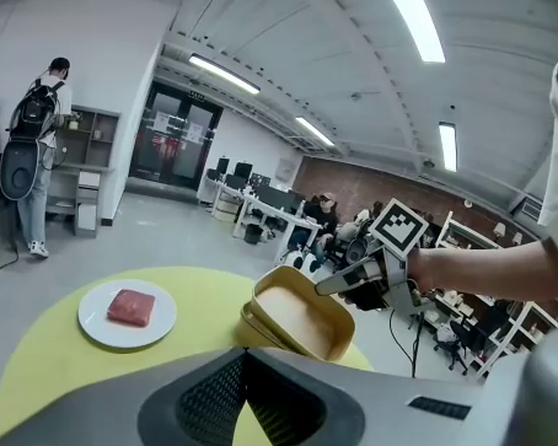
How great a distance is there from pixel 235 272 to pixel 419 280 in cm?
187.9

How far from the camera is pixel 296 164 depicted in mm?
6060

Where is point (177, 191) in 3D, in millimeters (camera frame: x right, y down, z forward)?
(-2476, -871, 4202)

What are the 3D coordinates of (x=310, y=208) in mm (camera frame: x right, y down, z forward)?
(451, -216, 2710)

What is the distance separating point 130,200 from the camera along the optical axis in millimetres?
2779

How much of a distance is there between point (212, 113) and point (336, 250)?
4249mm

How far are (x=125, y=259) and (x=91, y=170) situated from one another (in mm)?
916

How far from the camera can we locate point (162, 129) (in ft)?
11.71

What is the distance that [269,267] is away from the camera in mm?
2453

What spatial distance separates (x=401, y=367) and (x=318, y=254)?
1.59 meters

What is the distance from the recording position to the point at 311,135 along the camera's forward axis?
4632 mm

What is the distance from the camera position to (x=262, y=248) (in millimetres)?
3057

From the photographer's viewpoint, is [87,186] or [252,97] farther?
[252,97]

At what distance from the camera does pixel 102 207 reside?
1523 mm

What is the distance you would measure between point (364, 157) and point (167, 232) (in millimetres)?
4827

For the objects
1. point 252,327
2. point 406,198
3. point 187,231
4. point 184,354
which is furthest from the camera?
point 406,198

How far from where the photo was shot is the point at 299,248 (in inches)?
93.88

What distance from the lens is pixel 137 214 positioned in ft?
7.63

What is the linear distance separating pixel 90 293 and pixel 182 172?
467.8 cm

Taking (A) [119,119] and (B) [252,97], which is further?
(B) [252,97]

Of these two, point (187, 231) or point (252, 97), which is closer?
point (187, 231)

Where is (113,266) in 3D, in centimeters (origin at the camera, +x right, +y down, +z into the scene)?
(-134.7, 30.6, 112.6)

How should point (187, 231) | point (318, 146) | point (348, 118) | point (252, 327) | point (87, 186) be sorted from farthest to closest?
point (318, 146) > point (348, 118) > point (187, 231) > point (87, 186) > point (252, 327)
